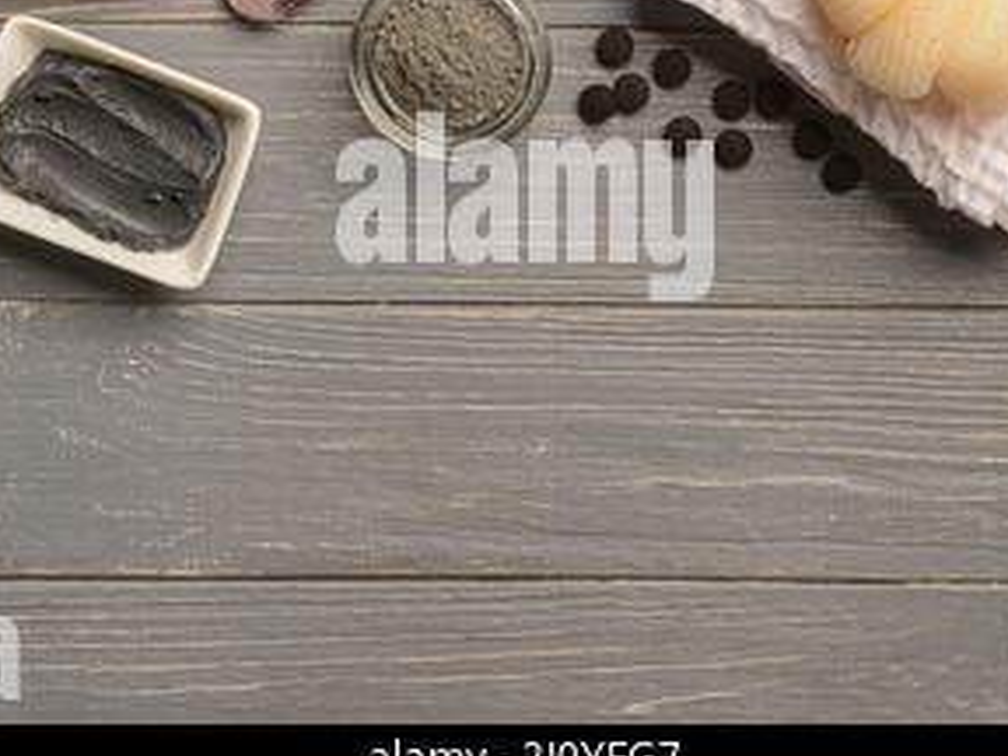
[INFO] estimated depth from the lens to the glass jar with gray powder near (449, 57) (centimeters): 92.6
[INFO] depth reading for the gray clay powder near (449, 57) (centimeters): 92.6
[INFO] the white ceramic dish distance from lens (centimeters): 90.8
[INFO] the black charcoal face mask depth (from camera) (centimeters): 91.2
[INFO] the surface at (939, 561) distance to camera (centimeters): 95.0
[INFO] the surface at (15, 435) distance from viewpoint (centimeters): 93.9
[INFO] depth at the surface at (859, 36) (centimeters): 88.9
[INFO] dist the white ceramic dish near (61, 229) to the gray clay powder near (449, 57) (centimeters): 13.7
